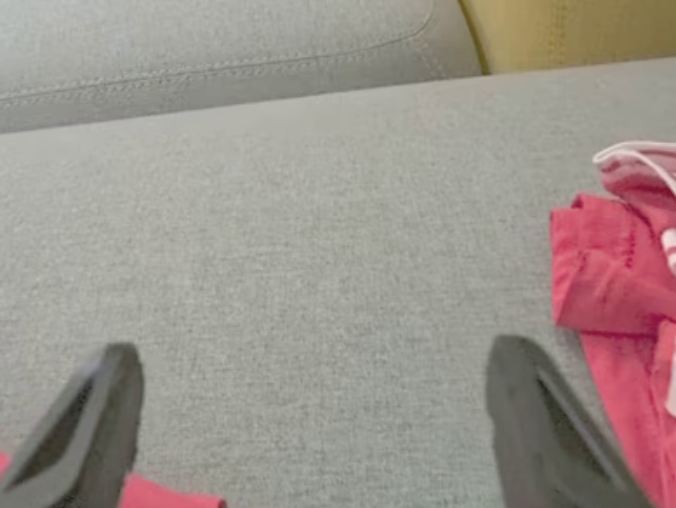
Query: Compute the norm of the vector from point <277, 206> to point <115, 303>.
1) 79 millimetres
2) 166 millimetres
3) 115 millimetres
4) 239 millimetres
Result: 1
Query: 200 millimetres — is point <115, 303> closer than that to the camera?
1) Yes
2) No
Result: 2
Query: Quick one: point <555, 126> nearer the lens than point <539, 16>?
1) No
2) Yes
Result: 2
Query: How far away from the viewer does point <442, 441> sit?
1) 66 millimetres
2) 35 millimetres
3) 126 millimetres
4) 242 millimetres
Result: 4
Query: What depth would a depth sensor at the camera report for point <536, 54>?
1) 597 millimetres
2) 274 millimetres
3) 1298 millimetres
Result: 1
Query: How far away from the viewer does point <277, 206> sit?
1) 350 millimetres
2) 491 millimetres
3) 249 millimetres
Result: 1
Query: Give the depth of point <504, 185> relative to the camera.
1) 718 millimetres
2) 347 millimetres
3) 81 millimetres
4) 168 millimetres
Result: 2
